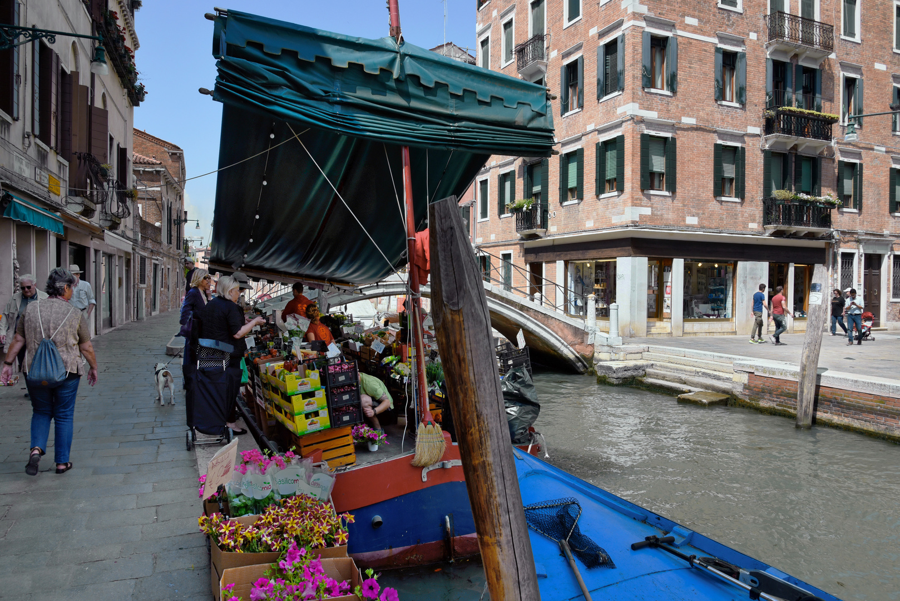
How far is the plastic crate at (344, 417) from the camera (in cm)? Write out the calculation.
Edge pixels: (330, 418), (362, 413)
Physical size ≈ 23.0 cm
Size in pixels = √((362 - 330)² + (418 - 413)²) = 32 px
Focal length ≈ 570 px
Distance = focal length · physical size / size in pixels = 570 · 23.0 / 32 = 409.7 cm
